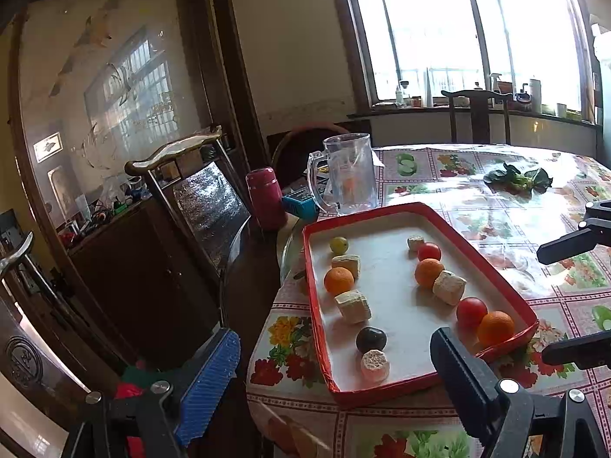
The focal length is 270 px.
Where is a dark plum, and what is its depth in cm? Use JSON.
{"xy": [370, 340], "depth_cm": 23.2}
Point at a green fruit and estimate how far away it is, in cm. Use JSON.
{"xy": [338, 245], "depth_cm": 38.4}
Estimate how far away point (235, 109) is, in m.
1.59
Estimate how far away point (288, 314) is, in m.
0.31
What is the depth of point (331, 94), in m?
1.61
